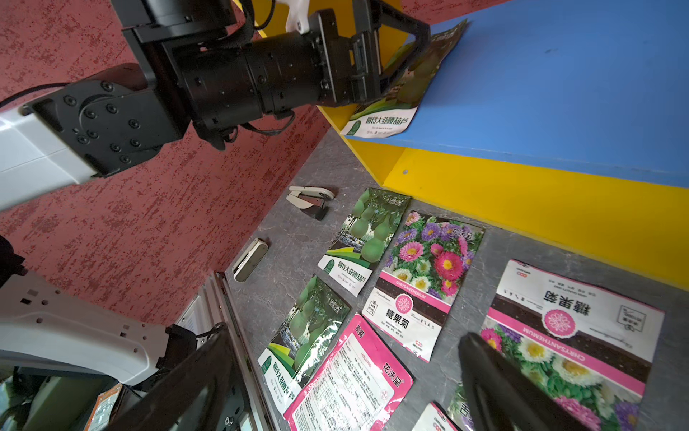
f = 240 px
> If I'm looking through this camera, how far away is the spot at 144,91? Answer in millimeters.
Roughly 166 millimeters
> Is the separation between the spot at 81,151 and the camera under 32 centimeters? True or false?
True
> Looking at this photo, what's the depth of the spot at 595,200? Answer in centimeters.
Roughly 25.4 centimeters
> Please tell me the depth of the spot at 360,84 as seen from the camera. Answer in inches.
Roughly 7.8 inches
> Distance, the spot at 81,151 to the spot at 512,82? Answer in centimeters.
Roughly 35.9 centimeters
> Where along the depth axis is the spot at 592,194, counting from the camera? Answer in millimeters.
Roughly 257 millimeters
